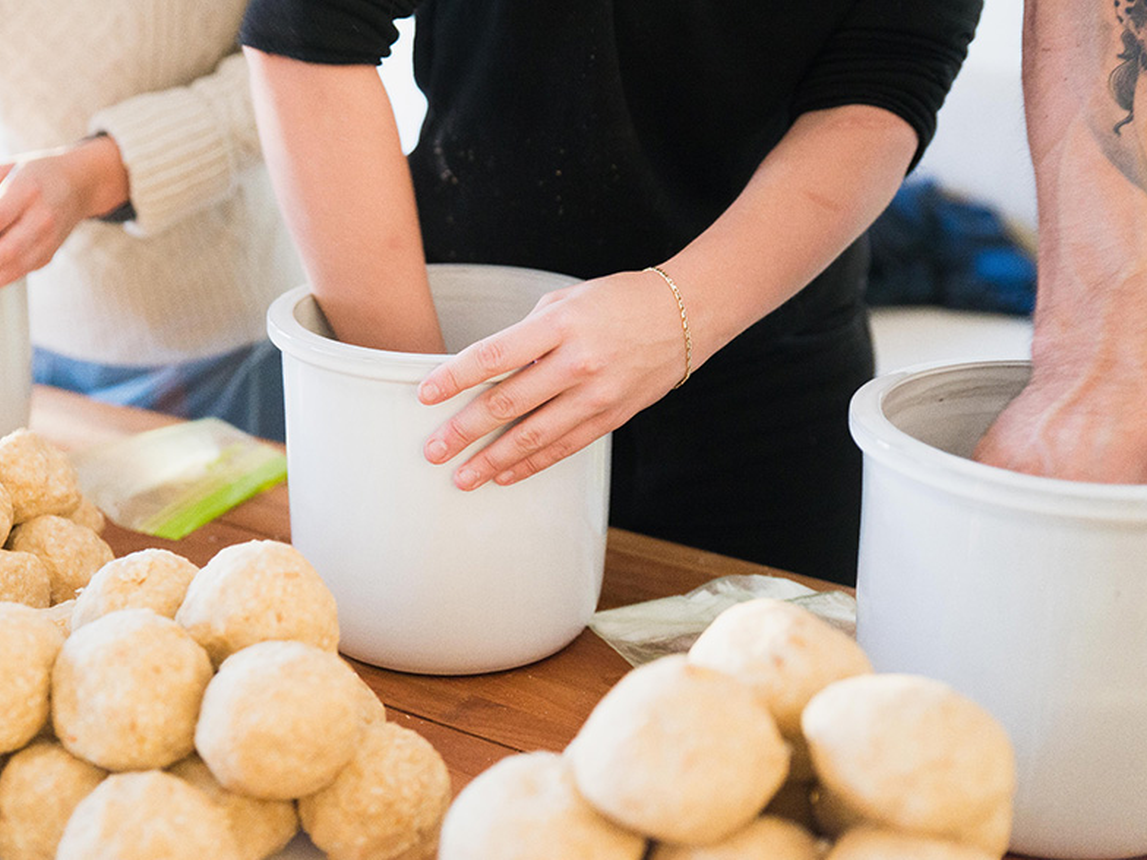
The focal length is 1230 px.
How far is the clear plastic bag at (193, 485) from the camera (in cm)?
116.8
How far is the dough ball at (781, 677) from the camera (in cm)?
50.6
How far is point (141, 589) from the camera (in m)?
0.654
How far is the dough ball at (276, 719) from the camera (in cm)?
54.7
